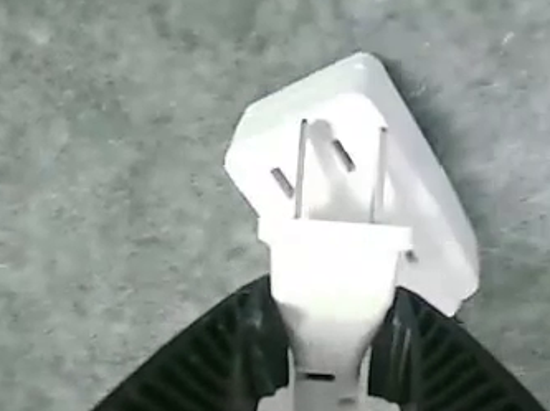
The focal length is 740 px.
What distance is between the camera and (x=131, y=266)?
7.06 inches

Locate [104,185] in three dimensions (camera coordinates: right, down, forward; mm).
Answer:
(-36, -4, 169)

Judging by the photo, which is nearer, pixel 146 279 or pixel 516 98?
pixel 516 98

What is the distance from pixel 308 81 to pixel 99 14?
0.04m

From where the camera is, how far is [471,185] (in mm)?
148

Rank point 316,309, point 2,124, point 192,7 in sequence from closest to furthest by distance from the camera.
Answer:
point 316,309
point 192,7
point 2,124

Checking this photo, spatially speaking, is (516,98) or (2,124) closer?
(516,98)

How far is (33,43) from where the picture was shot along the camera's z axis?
0.15 meters

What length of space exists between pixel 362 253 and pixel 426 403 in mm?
27

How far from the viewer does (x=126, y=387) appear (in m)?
0.10

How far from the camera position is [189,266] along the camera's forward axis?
17.6 cm

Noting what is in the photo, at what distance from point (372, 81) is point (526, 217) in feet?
0.15

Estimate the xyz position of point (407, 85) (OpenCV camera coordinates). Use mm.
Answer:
(25, -23, 140)

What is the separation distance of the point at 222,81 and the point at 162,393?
0.07 metres

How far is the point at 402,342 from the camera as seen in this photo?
0.12 m

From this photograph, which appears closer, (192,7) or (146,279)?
(192,7)

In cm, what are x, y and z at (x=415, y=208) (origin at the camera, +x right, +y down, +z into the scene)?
(2.5, 0.1, 13.1)

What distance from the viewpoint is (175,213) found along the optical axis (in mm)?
168

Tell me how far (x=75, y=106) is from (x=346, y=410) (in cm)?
8.3

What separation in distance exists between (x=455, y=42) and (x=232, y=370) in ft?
0.23

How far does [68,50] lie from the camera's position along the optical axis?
0.504 ft

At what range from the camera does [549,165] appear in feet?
0.46

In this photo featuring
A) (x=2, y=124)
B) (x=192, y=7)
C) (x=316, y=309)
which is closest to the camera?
(x=316, y=309)
